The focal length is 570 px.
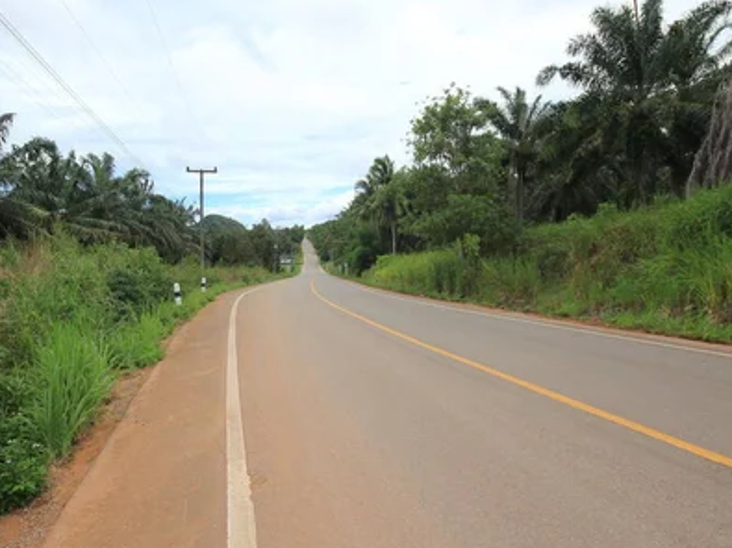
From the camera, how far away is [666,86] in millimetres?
29457

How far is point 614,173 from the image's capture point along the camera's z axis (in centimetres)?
3832

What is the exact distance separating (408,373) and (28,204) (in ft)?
90.2

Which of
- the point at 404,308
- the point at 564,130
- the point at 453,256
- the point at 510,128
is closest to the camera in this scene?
the point at 404,308

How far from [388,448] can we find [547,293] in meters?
14.6

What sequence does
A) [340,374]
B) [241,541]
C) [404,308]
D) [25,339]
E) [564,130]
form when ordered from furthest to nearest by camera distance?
[564,130] > [404,308] > [340,374] > [25,339] > [241,541]

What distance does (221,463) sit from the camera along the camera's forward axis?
4569 millimetres

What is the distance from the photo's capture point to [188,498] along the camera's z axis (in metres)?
3.93

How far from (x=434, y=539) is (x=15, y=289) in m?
7.49

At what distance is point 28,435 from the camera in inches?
184

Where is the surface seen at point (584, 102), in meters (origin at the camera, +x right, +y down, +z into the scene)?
(10.92, -8.65, 30.10)

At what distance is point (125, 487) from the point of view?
13.6 ft

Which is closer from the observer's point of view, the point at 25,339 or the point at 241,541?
the point at 241,541

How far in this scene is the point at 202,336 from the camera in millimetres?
12866

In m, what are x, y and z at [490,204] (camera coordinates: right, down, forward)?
(4.81, -2.73, 23.08)

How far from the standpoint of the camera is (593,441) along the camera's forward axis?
482 cm

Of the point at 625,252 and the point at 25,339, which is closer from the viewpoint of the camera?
the point at 25,339

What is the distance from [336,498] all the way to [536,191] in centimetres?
3910

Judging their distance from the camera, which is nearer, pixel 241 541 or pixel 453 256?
pixel 241 541

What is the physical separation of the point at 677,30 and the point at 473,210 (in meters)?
14.3

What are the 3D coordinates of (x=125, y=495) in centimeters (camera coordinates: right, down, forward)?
(-175, 161, 401)

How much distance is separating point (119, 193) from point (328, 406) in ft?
122

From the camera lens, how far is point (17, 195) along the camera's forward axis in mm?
29449
